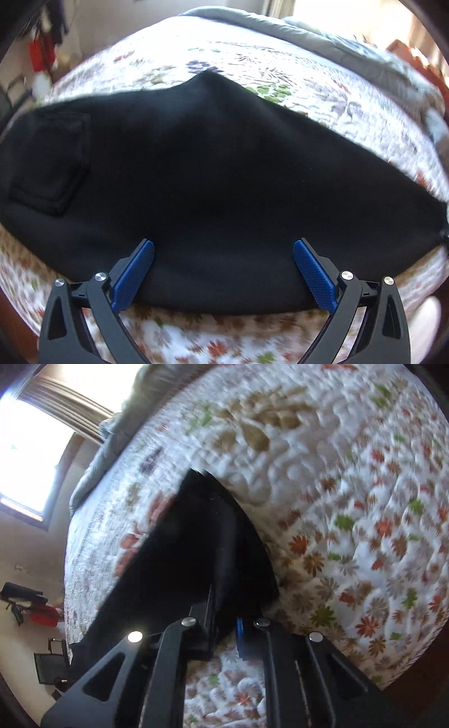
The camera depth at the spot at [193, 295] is 8.7 centimetres.
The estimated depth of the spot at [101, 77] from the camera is 22.3 centimetres.
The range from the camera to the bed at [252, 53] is 36.1 centimetres.
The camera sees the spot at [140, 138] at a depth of 11.9 centimetres.
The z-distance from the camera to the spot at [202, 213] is 11.4 centimetres.
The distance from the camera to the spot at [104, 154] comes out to 11.7 centimetres.
